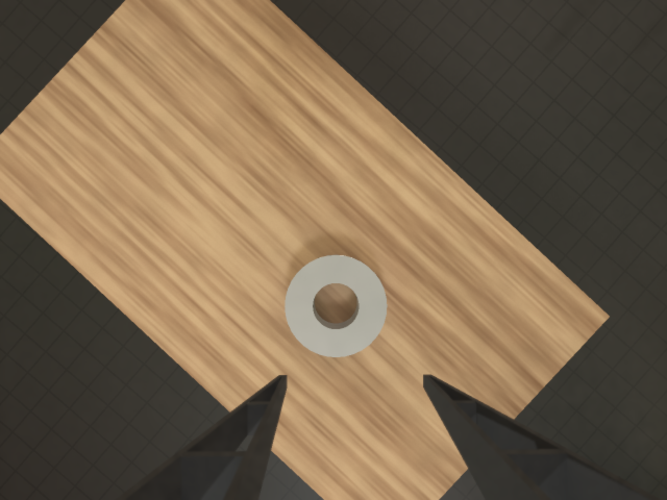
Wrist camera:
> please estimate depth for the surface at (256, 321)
roughly 254mm
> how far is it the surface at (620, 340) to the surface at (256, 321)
roughly 273mm
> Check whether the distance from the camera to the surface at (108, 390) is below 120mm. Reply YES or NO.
NO
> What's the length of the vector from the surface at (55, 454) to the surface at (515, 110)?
roughly 431mm
